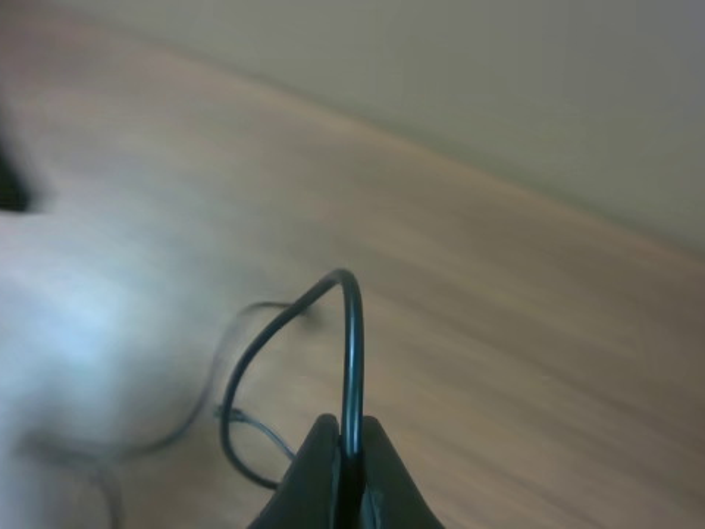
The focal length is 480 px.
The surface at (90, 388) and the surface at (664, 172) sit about 57.9 cm from each other.
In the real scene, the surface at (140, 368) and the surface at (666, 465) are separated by 42.4 cm, point to point.
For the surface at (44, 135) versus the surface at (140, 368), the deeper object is the surface at (44, 135).
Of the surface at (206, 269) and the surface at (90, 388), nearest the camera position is the surface at (90, 388).
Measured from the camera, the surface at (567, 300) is 47.3 cm away.
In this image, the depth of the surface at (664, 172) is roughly 50.0 cm.
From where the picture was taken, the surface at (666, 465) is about 37.8 cm away.
